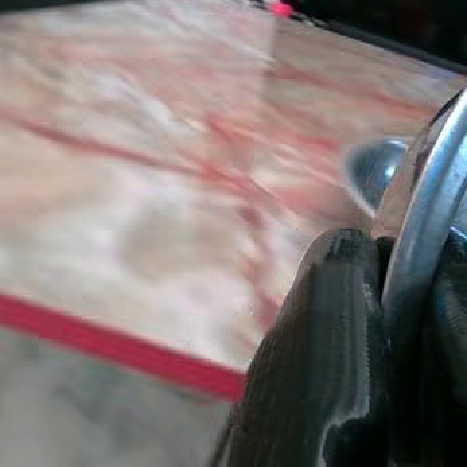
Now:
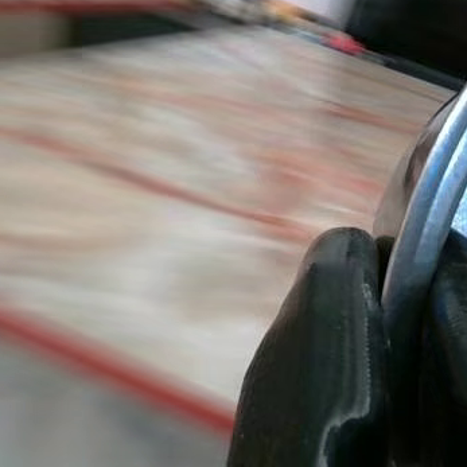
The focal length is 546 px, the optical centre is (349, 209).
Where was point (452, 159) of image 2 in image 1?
moved
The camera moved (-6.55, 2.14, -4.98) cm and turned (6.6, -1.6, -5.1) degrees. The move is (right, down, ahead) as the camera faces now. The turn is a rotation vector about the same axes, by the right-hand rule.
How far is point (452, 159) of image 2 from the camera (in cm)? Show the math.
Match in image 1: it moved, so can't triangulate
Depth by eye ≈ 7.2 cm
